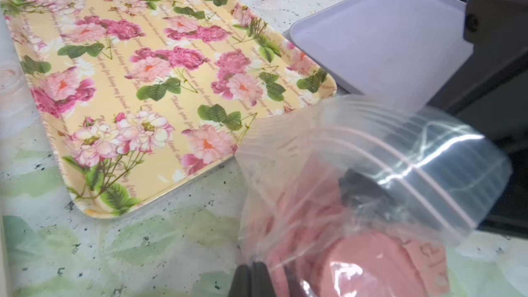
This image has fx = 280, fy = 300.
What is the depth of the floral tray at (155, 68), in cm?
24.9
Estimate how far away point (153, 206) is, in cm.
17.3
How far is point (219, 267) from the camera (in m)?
0.156
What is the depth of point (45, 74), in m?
0.227
